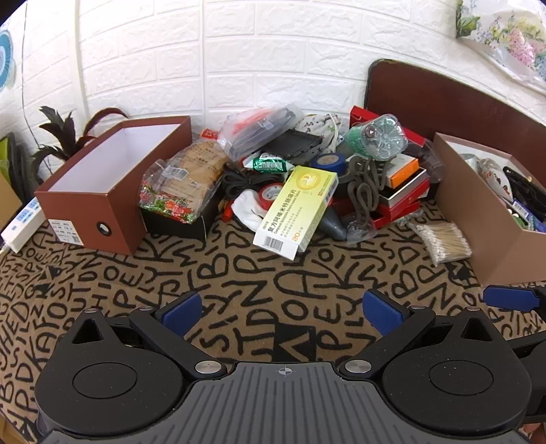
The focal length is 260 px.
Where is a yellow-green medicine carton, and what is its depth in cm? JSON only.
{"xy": [287, 229], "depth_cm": 32.7}
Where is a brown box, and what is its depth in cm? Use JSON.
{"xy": [89, 199], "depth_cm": 25.4}
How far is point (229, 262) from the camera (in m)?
0.321
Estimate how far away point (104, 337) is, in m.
0.064
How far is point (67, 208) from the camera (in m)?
0.267
